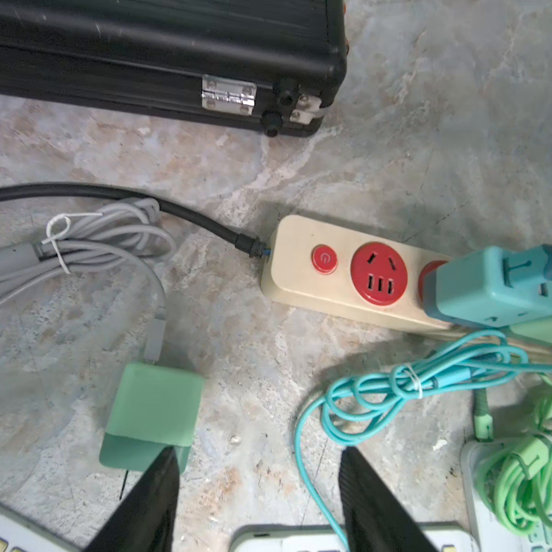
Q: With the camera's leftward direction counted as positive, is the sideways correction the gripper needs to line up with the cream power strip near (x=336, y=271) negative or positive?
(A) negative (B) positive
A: (A)
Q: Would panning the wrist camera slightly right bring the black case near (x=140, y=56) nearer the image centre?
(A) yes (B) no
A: (B)
